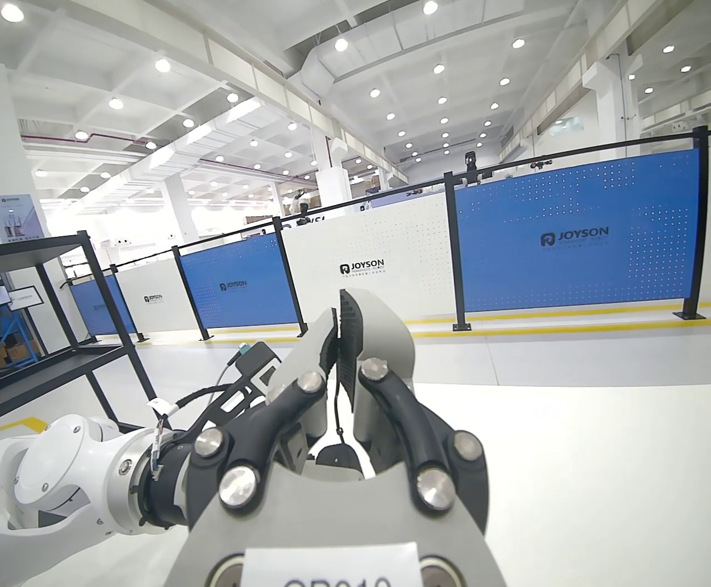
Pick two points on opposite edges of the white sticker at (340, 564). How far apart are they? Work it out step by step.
Physical span ≈ 3.2 cm
Edges: (244, 564), (419, 564)
Apparent span = 419 − 244 = 175 px
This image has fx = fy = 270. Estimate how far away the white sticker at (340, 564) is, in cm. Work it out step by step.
Depth = focal length × physical span / apparent span = 270 × 3.2 / 175 = 4.9 cm
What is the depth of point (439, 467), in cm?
6.3
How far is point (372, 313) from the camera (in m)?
0.103
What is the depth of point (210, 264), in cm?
306.0
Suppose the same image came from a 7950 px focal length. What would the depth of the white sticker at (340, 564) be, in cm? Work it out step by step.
Depth = focal length × physical span / apparent span = 7950 × 3.2 / 175 = 145.4 cm
